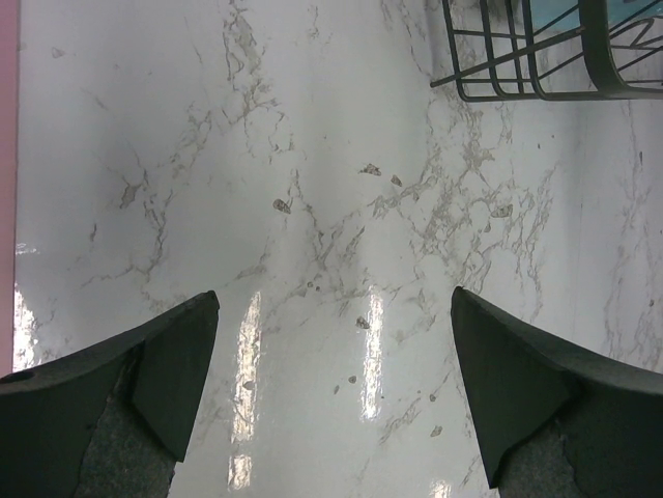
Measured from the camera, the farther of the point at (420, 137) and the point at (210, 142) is the point at (420, 137).
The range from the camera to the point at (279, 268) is 0.215 m.
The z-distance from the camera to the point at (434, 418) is 0.279 m.
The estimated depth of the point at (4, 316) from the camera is 0.154 m.
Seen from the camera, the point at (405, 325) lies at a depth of 0.262 m.
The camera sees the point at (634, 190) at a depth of 0.423 m.
